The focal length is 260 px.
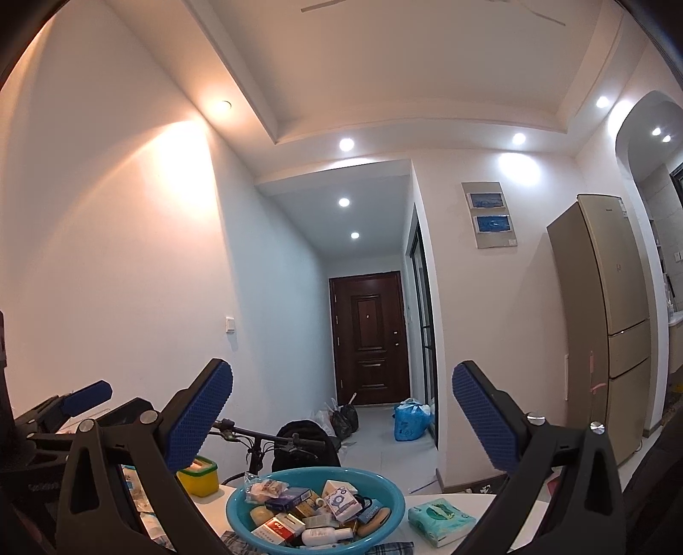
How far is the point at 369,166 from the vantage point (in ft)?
6.076

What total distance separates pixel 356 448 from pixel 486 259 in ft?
7.071

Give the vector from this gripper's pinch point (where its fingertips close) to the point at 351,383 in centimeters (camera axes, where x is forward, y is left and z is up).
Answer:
(392.4, -17.4, -155.0)

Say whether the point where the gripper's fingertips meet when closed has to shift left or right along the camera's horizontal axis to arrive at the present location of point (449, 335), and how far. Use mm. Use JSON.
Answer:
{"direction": "right", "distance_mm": 659}

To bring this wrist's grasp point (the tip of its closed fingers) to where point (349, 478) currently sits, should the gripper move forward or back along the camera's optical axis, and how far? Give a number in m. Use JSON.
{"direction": "forward", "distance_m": 0.377}

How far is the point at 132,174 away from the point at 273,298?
1.559 metres

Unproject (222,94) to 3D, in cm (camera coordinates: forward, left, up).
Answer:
(108.7, 66.9, 107.8)

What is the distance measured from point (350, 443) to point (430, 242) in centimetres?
221.3

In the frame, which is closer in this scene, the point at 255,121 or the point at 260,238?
the point at 255,121

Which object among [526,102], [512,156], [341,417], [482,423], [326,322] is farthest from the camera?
[326,322]

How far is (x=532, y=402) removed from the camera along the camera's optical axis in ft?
4.111

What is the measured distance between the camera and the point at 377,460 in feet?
6.513

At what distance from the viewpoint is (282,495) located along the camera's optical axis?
0.396m

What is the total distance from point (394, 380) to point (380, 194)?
9.452 feet

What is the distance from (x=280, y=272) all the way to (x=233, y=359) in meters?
1.090

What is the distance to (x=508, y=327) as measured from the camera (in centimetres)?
139.9

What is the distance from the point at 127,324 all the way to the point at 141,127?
84.8cm

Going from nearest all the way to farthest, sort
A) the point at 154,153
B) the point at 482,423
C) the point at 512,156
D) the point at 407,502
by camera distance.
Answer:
the point at 482,423 < the point at 407,502 < the point at 154,153 < the point at 512,156

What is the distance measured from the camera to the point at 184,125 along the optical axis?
1048 mm

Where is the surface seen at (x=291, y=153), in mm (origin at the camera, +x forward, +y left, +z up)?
(1734, 355, 965)

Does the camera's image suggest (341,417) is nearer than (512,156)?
No

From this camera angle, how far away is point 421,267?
8.989 feet

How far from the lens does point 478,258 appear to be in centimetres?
151.9

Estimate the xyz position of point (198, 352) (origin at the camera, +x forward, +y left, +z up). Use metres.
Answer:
(1.153, 0.710, -0.338)

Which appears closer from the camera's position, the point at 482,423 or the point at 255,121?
the point at 482,423

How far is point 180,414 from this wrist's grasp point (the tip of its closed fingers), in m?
0.082

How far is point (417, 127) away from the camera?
4.933 feet
